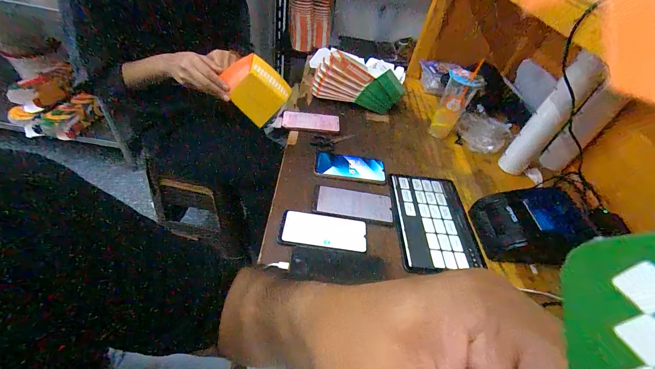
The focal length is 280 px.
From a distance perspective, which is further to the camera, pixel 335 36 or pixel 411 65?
pixel 335 36

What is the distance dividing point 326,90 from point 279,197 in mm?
397

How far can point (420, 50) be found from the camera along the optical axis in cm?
95.5

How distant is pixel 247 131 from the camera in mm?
592

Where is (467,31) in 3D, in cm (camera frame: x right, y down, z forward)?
(46.6, -50.9, 93.2)

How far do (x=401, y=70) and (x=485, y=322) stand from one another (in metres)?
1.021

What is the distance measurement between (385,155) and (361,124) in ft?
0.356

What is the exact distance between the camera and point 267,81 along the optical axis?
1.793ft

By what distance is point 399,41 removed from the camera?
1607mm

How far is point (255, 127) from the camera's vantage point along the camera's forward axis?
604mm

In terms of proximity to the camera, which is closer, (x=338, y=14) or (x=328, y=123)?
(x=328, y=123)

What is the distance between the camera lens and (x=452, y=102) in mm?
756

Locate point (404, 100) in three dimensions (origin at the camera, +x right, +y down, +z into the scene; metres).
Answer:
(0.229, -0.250, 0.833)

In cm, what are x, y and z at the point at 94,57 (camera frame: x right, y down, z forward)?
(-48.1, -26.2, 57.8)

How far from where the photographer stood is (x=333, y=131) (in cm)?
74.4

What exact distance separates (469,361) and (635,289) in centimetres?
6.1

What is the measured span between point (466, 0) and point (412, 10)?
0.682 m

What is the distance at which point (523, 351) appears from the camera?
0.280 feet

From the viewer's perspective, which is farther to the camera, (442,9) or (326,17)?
(326,17)

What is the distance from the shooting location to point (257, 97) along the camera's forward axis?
0.573 m

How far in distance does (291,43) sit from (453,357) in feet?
6.072

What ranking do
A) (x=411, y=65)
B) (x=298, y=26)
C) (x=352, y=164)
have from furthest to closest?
1. (x=298, y=26)
2. (x=411, y=65)
3. (x=352, y=164)

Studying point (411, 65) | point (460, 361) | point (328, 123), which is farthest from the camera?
point (411, 65)
